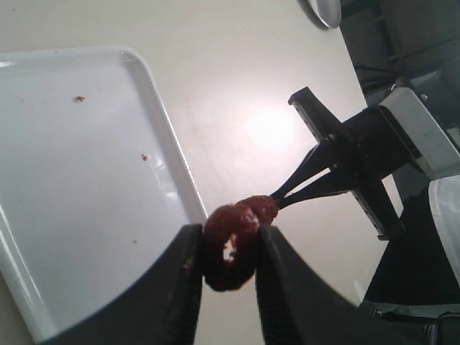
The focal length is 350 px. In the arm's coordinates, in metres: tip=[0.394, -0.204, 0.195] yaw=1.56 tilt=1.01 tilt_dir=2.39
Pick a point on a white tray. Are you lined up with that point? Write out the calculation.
White tray: pixel (91, 212)
Where the gripper would land if lowered straight down: (14, 261)
Error right in the picture ≈ 0.053 m
Error up in the picture ≈ 0.041 m
Picture right, in the arm's axes = (cos(yaw), sin(yaw)) = (cos(1.56), sin(1.56)) = (0.011, 1.000)
Picture up, in the arm's axes = (-sin(yaw), cos(yaw)) = (-1.000, 0.011)
Move = error right * picture right + error up * picture up = 0.053 * (0.011, 1.000) + 0.041 * (-1.000, 0.011) = (-0.040, 0.053) m
Target = tip + move = (0.394, -0.204) + (-0.040, 0.053) = (0.354, -0.151) m
Distance to move = sqrt((-0.040)^2 + 0.053^2) = 0.066 m
Lined up (within 0.02 m)? 0.066 >= 0.02, so no
